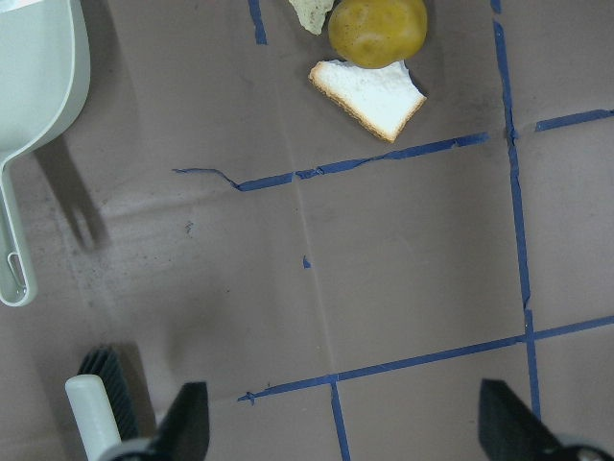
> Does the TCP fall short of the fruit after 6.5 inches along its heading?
yes
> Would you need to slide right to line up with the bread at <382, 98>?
yes
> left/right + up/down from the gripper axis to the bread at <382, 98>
right 2.4 inches, up 6.2 inches
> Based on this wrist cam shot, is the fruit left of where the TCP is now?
no
